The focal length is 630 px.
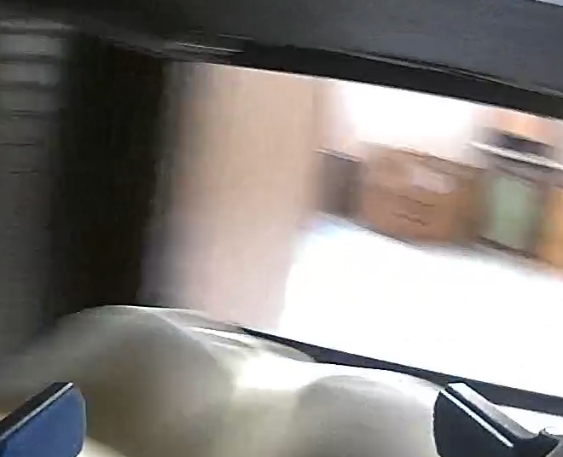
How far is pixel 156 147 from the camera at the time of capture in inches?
16.98

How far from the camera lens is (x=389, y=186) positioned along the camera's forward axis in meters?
2.563

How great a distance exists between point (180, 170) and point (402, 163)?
2.174m

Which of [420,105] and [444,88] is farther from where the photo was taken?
[420,105]

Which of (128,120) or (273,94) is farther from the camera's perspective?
(273,94)

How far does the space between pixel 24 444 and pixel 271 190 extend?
0.653 metres

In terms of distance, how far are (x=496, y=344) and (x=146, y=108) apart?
4.198 ft

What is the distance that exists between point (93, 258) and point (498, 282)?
188.6 cm

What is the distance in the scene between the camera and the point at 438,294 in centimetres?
186.0

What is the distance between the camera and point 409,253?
2.329m

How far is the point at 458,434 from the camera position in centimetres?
11.1

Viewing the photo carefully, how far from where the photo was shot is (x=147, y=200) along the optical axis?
43.7 centimetres

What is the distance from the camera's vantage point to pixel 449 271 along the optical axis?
218.6 centimetres

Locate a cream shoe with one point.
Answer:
[283,453]

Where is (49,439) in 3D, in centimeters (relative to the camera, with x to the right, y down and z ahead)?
(-4.2, 3.8, 10.5)

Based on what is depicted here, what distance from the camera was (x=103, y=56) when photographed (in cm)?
43.3

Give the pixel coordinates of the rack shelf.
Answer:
(429, 1)

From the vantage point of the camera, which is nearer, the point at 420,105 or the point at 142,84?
the point at 142,84

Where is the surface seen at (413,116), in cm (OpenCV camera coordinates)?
(59.0, -50.3, 277.2)
